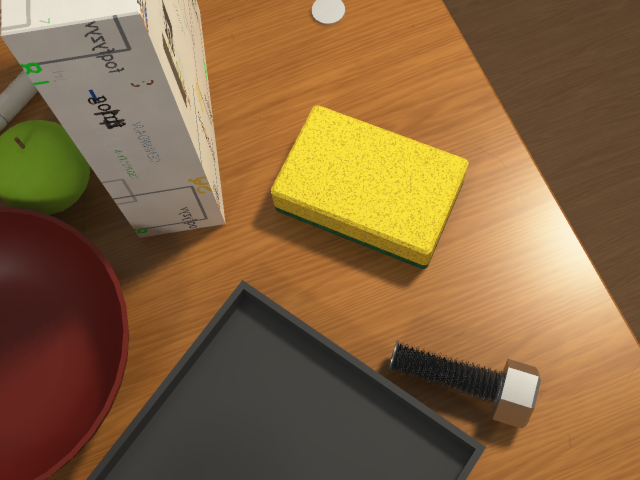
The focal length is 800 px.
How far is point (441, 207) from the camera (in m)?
0.479
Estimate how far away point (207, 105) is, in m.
0.519
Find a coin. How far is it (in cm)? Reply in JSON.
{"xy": [328, 11], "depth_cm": 56.8}
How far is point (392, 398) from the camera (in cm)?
46.4
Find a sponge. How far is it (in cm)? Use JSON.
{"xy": [369, 186], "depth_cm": 48.6}
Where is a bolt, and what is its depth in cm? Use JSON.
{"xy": [479, 382], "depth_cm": 44.6}
